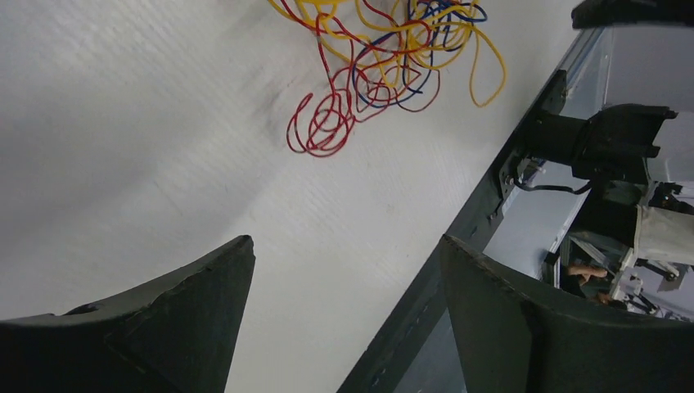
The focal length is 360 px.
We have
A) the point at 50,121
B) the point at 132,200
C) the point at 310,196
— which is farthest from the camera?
the point at 310,196

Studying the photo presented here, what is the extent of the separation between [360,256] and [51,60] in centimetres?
24.8

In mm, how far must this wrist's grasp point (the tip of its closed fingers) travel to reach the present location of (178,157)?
104

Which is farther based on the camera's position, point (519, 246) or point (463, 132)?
point (519, 246)

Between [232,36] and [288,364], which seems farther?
[288,364]

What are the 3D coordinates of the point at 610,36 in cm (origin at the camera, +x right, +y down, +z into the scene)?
(47.2, -29.4, 63.4)

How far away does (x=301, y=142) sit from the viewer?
0.234 m

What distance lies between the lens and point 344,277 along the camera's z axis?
31.5cm

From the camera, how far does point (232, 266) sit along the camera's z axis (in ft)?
0.393

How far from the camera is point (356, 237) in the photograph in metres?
0.308

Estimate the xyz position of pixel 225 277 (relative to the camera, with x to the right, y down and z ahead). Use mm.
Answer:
(-41, 26, 113)

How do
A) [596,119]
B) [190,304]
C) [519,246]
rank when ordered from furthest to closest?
1. [519,246]
2. [596,119]
3. [190,304]

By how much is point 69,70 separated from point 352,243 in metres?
0.221

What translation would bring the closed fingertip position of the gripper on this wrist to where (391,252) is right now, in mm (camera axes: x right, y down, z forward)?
(41, 37, 205)

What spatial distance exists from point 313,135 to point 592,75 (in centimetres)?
63.1

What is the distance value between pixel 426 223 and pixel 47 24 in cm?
33.4

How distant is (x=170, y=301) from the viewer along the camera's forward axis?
3.11 inches

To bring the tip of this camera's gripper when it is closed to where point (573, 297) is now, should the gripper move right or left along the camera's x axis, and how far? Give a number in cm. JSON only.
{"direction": "right", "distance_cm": 5.3}

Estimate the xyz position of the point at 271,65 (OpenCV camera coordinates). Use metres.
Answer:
(-0.047, -0.076, 0.203)

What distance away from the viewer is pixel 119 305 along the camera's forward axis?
7.3 cm

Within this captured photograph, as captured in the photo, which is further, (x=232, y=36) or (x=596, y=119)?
(x=596, y=119)

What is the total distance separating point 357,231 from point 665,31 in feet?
2.225

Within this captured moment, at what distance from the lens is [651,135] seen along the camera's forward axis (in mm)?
388

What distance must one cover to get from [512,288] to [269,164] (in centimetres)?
17.1

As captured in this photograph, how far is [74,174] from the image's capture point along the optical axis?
6.08 inches

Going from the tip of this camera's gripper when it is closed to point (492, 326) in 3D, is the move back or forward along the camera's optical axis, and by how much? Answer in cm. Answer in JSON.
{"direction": "back", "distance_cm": 5.6}

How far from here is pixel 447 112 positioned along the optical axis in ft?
1.120
